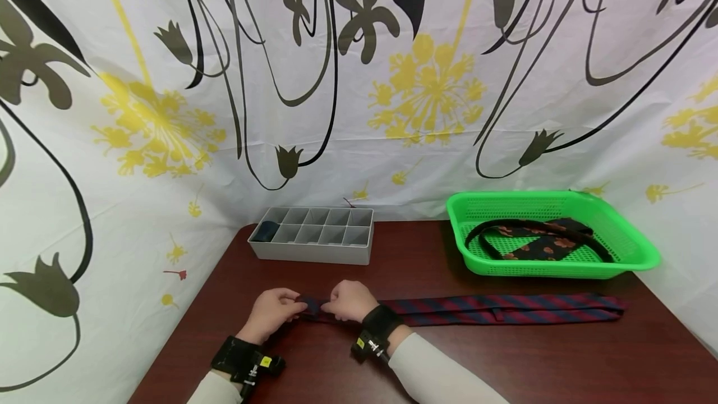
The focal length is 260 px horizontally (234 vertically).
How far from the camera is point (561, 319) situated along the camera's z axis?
504 mm

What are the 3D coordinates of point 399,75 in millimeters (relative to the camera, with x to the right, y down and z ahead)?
(84, -274, 515)

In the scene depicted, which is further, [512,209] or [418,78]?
[512,209]

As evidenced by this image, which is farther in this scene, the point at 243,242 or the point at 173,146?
the point at 243,242

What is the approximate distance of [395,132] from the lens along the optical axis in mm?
594

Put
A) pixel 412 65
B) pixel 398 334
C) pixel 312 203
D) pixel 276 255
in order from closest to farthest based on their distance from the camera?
pixel 398 334 → pixel 412 65 → pixel 276 255 → pixel 312 203

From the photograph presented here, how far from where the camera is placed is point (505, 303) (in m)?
0.533

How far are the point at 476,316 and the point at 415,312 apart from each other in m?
0.116

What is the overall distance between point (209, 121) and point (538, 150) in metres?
0.750

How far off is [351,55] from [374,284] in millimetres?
538

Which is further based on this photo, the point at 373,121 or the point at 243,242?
the point at 243,242

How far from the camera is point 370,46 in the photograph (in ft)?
1.584

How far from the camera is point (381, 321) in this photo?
0.439 metres

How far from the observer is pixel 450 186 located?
70.4cm

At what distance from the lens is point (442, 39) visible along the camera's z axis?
470mm

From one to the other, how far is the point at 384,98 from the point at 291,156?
0.266 meters

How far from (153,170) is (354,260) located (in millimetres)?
482

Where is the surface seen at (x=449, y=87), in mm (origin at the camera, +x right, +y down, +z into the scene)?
(188, -257, 530)

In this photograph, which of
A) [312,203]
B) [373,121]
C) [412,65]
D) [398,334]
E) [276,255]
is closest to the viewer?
[398,334]

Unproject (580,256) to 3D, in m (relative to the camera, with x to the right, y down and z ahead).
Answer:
(0.528, 0.143, 0.622)

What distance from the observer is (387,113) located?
1.863ft

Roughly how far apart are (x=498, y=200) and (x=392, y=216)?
29.6 centimetres

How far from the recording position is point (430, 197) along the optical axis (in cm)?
72.6
